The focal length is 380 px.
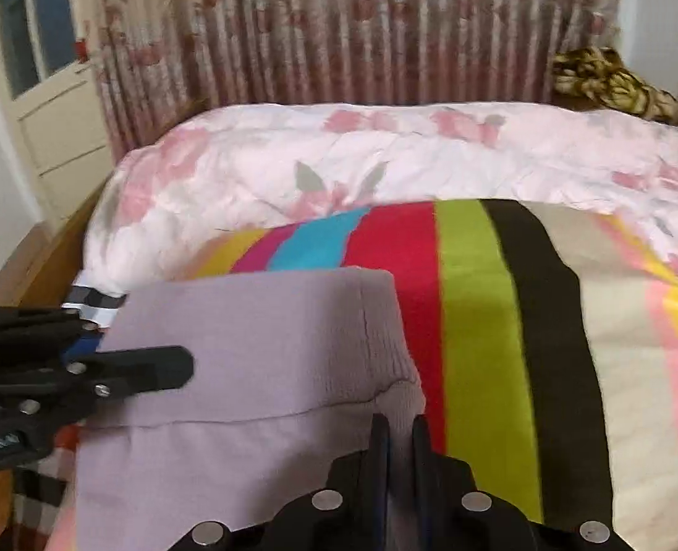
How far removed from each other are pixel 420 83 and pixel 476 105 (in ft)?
2.878

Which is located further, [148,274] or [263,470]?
[148,274]

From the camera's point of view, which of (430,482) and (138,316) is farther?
(138,316)

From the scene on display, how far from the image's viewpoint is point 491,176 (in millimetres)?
472

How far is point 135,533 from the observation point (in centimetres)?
11.4

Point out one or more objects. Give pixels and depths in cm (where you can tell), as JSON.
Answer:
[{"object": "door", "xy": [47, 78]}, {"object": "pants", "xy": [245, 392], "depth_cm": 14.1}]

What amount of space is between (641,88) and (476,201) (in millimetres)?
1539

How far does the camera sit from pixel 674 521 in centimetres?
10.7

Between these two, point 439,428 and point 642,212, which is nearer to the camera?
point 439,428

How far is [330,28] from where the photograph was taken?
4.464ft

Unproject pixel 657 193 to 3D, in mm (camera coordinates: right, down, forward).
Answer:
(672, -211, 602)

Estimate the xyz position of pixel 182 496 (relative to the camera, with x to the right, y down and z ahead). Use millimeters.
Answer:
(-64, 81, 121)

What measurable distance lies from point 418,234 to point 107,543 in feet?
0.904

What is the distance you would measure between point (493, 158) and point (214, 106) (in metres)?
1.397

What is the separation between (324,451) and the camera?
0.124 metres

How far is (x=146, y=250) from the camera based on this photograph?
1.819ft

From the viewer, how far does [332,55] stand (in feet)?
4.749

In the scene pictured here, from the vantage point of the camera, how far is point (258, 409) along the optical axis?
0.137 meters
